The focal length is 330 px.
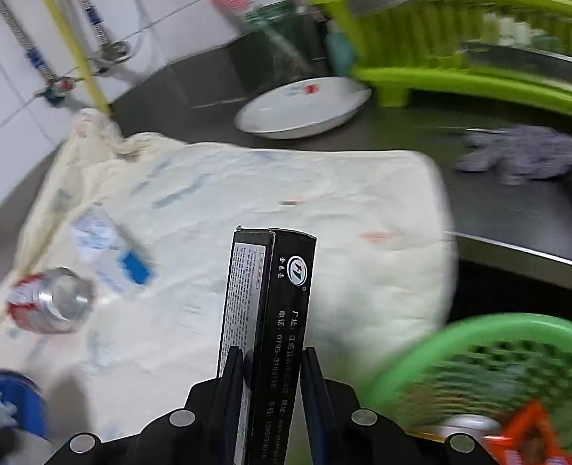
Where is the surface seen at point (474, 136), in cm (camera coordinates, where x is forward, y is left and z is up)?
(31.2, -20.8, 11.2)

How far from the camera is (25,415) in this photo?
134 mm

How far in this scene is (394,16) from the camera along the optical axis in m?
0.314

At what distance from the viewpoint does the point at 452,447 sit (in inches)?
2.27

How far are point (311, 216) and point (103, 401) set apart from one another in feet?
0.792

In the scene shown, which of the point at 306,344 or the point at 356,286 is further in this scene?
the point at 356,286

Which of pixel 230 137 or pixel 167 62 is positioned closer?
pixel 230 137

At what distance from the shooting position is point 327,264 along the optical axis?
0.248 m

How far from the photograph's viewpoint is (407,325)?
258mm

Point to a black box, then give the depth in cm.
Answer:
(264,354), 10.2 cm

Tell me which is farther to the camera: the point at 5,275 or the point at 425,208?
the point at 5,275

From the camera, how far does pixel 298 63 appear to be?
59.3cm

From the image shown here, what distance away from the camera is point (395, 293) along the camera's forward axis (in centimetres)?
25.7

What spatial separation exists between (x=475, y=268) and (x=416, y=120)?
215 millimetres

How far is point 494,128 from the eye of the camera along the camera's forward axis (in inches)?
12.89

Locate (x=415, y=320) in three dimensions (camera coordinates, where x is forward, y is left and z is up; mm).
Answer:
(258, -111, -72)

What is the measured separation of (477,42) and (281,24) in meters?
0.396

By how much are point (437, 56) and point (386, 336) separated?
0.330 metres
